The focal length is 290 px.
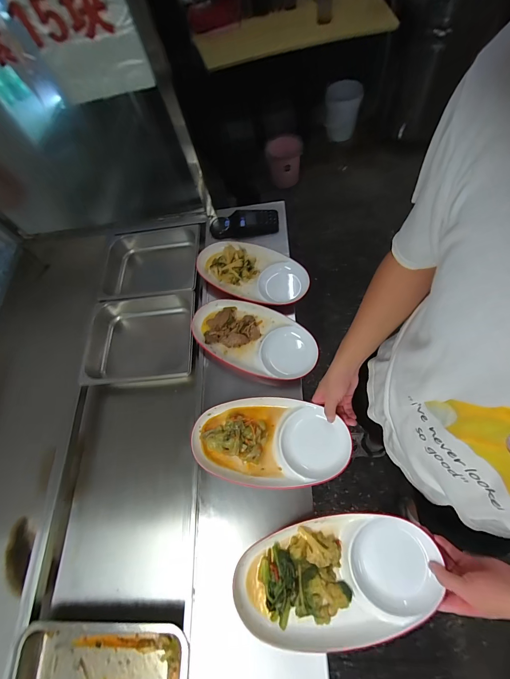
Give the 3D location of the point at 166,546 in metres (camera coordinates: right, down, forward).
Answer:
(-0.218, 0.508, 0.720)

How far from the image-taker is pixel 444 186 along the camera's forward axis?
0.899 feet

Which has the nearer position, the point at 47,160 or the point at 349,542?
the point at 349,542

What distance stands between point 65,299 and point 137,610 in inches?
40.68

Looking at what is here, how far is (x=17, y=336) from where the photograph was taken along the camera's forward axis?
110.1 centimetres

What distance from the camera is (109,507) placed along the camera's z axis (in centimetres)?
74.6

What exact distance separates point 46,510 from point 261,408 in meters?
0.59

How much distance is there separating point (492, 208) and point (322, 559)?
21.73 inches

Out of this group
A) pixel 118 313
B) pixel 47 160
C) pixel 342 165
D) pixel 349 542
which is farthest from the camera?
pixel 342 165

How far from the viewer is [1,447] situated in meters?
0.96

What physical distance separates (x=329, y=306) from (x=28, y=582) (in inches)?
59.38

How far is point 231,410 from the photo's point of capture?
0.68 m

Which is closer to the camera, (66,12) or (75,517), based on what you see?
(66,12)

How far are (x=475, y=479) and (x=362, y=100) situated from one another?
2124mm

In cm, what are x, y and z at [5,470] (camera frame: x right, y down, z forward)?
(-79.9, 42.0, 93.9)

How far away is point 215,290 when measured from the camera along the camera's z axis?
85.0 cm

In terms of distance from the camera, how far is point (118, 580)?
2.188 feet

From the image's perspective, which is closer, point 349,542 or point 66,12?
point 349,542

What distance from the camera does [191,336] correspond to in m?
0.78

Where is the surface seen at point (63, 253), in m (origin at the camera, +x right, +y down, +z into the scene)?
(-0.715, -0.322, 1.093)

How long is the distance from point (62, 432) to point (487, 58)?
135.5cm

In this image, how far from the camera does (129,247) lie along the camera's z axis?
40.07 inches

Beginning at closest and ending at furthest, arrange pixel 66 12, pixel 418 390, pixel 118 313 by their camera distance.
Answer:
pixel 418 390
pixel 66 12
pixel 118 313
